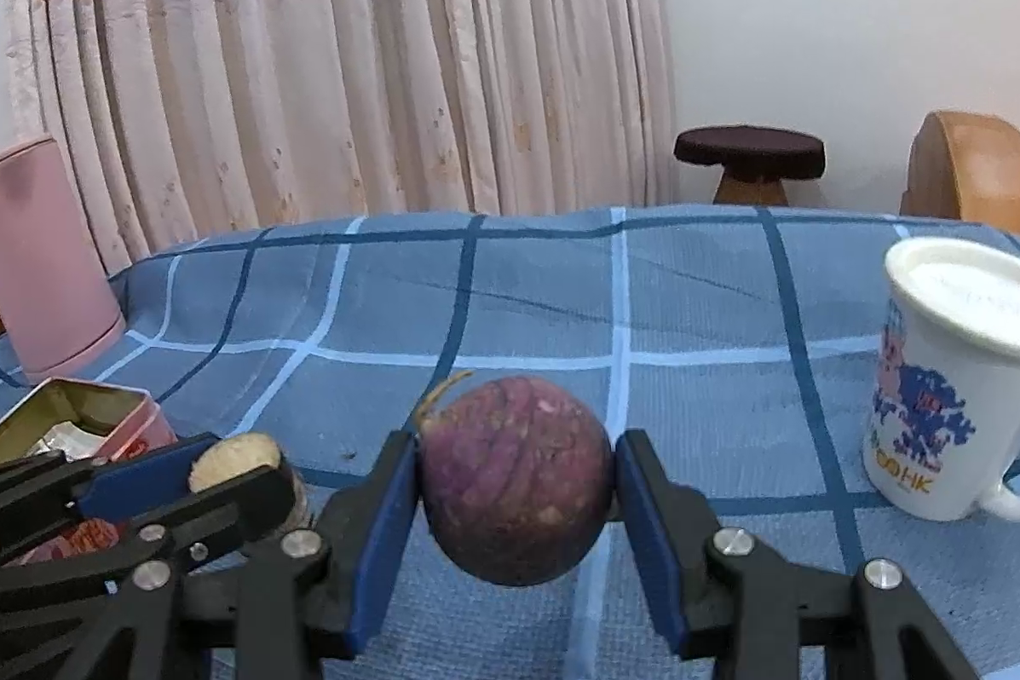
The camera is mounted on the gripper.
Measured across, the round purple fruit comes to 4 cm.
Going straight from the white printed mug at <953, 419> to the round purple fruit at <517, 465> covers 16 cm.
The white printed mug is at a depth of 13 cm.
